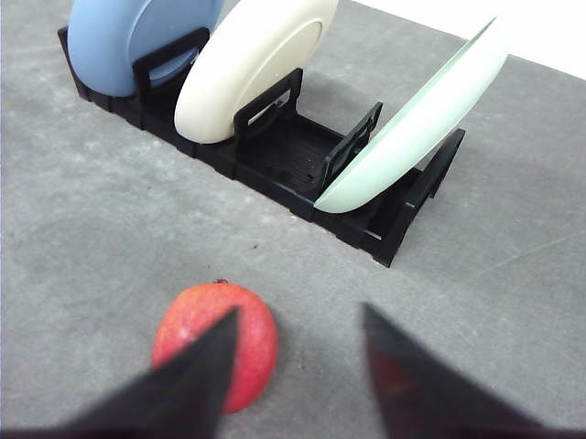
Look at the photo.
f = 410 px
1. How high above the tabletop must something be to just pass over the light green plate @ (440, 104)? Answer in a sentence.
The top of the light green plate @ (440, 104) is 187 mm above the tabletop.
